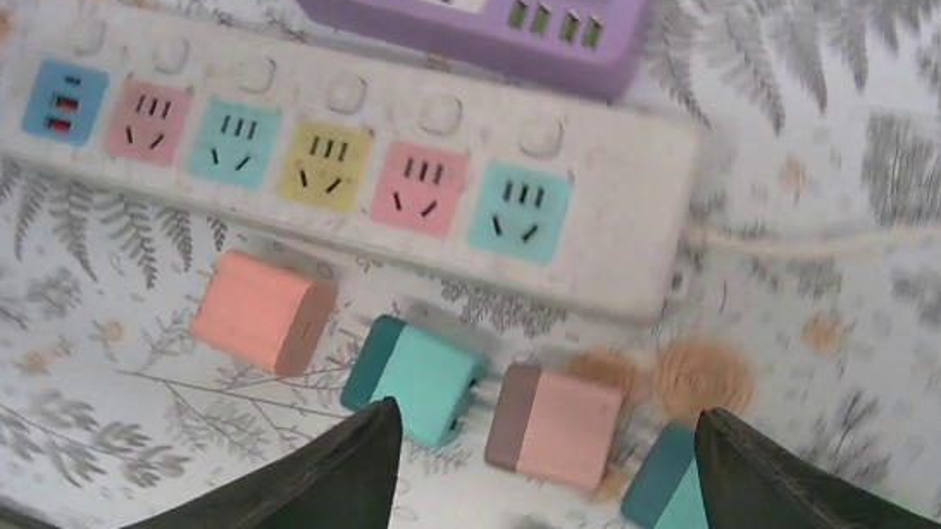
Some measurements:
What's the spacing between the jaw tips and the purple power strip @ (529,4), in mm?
192
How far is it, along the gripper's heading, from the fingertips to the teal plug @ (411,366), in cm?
7.8
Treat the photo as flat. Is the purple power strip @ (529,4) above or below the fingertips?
above
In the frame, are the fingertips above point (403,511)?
yes
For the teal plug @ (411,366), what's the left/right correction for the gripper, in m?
left by 0.054
